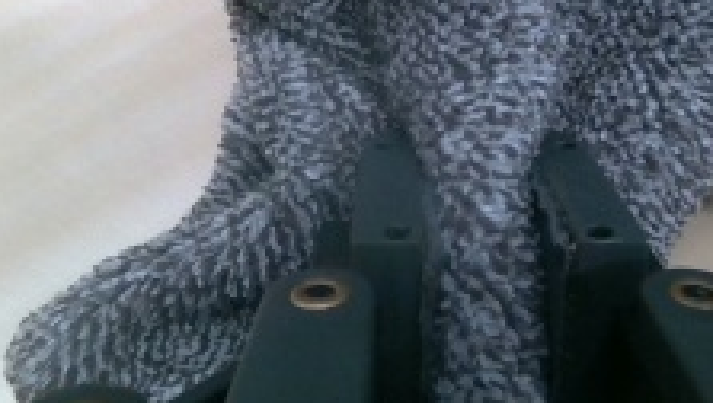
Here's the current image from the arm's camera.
**Question:** What depth would a depth sensor at the camera report for pixel column 116, row 103 in centimetres? No need to be exact.
**Answer:** Maybe 22 cm.

**Question:** Which has the lower depth value, the cloth seen at column 477, row 46 or pixel column 190, row 110?
**Answer:** It's the cloth seen at column 477, row 46.

**Question:** How much farther from the camera is pixel column 171, row 126 than pixel column 529, row 183 in centimetres? No need to be exact.
**Answer:** By about 13 cm.

**Question:** Is pixel column 254, row 1 more in the foreground than pixel column 442, row 283? Answer yes or no.
**Answer:** no

**Question:** What is the direct line distance between pixel column 529, row 183 and the cloth seen at column 477, row 46 in centimetres? No need to be exact.
**Answer:** Just about 2 cm.

**Question:** Find the depth of pixel column 580, row 87. Answer in centimetres. No need to be exact.
**Answer:** 10 cm from the camera.

